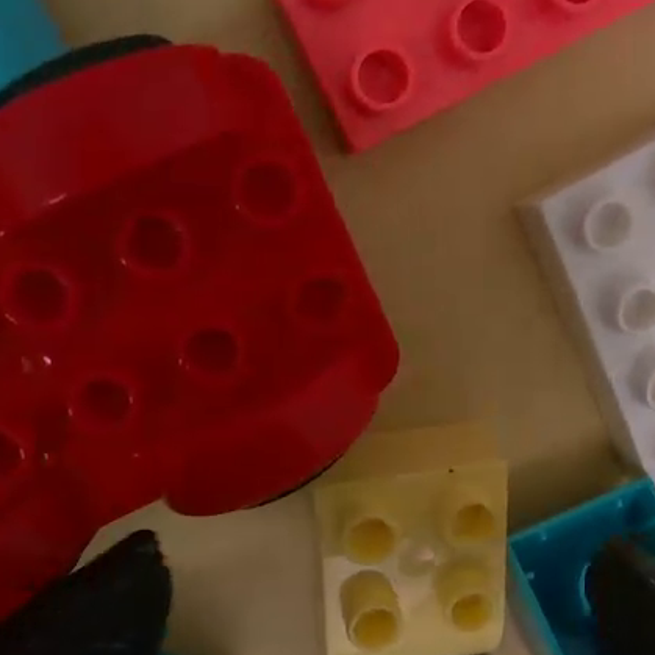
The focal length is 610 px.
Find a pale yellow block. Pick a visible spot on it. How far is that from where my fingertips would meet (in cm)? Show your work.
Where the fingertips would meet: at (376, 568), depth ≈ 9.5 cm
Pale yellow block: at (413, 532), depth ≈ 10.1 cm
Forward = object depth − fingertip depth = 10.1 − 9.5 = 0.6 cm
Right of the fingertips ≈ 0.6 cm
Down from the fingertips ≈ -0.4 cm
Straight-line distance = √(forward² + right² + down²) = √(0.6² + 0.6² + (-0.4)²) = 0.9 cm
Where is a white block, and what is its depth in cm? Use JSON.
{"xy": [635, 246], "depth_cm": 11.0}
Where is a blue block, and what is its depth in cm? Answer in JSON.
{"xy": [552, 552], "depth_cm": 11.8}
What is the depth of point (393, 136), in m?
0.104
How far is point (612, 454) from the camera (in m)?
0.128
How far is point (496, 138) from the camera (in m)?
0.108
